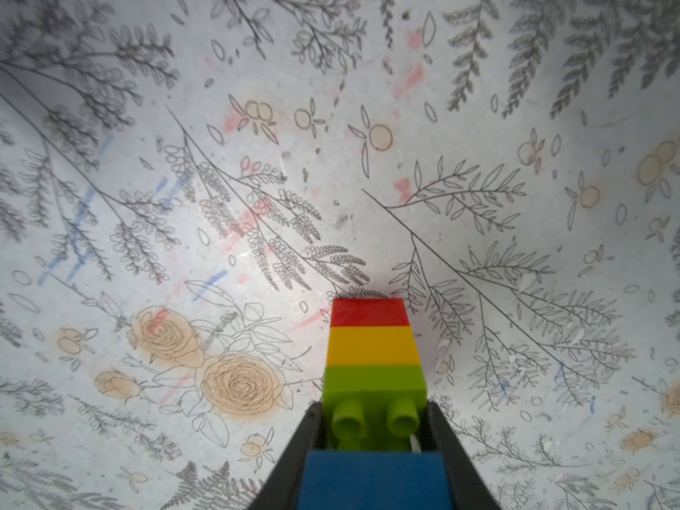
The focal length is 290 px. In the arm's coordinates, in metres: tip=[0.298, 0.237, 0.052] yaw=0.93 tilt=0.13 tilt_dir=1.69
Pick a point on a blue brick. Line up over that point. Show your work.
Blue brick: at (373, 480)
Spot straight below the gripper: (374, 417)
Gap right in the picture ~ -0.003 m
Gap up in the picture ~ 0.015 m, after correcting for the viewing angle (in raw pixels, the point is below the landing spot)
Picture right, in the arm's axes = (cos(yaw), sin(yaw)) = (cos(0.93), sin(0.93)) = (0.598, 0.802)
Picture up, in the arm's axes = (-sin(yaw), cos(yaw)) = (-0.802, 0.598)
Move = gap right * picture right + gap up * picture up = -0.003 * (0.598, 0.802) + 0.015 * (-0.802, 0.598) = (-0.014, 0.007) m
New position = tip + move = (0.298, 0.237) + (-0.014, 0.007) = (0.284, 0.244) m
Length of the move = sqrt((-0.014)**2 + 0.007**2) = 0.016 m
Lined up already (within 0.02 m)? 0.016 < 0.02, so yes
